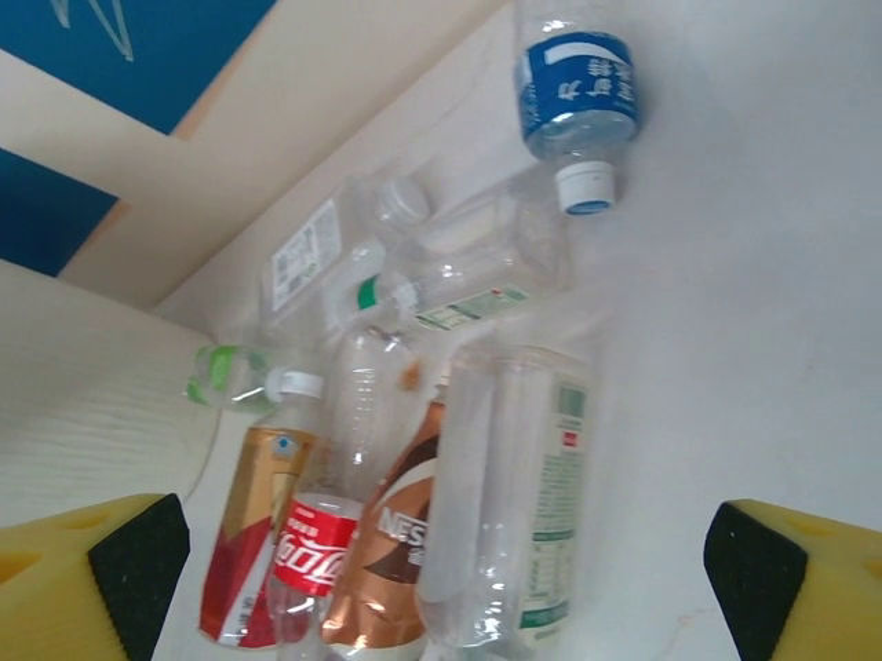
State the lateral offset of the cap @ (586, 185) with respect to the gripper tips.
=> Roughly 3.0 in to the right for the cap @ (586, 185).
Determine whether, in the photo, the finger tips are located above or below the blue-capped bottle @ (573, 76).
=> The finger tips appear below the blue-capped bottle @ (573, 76) in the photo.
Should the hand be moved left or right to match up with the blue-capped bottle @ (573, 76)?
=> From what I can see, right.
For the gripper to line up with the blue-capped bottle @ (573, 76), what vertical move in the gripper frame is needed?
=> I'd say 2.5 in up.
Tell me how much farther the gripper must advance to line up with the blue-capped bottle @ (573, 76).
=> 9.5 in forward.
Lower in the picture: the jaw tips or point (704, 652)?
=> In the picture, point (704, 652) appears lower than the jaw tips.
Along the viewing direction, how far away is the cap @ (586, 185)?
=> Roughly 11.4 in from the viewpoint.
